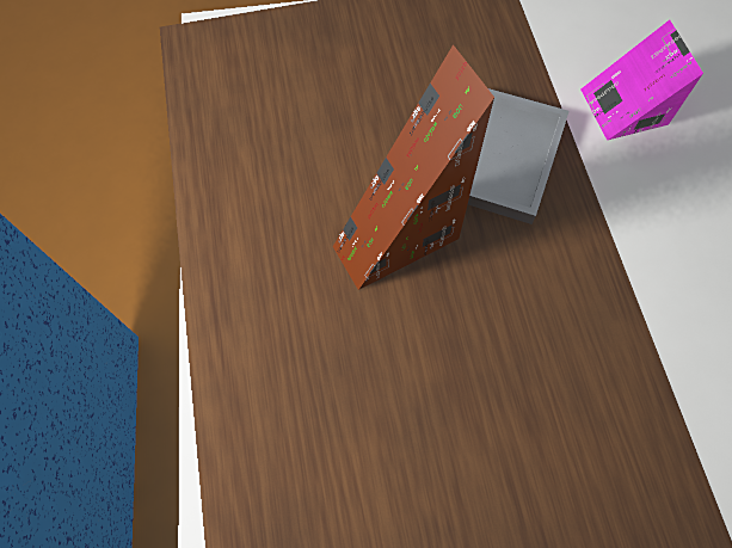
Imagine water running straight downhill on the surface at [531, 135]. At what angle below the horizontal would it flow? 0 degrees
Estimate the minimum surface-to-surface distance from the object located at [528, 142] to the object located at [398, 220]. 0.5 centimeters
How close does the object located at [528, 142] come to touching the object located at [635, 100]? 2.5 centimeters
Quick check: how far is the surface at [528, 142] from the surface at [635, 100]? 8.8 centimeters
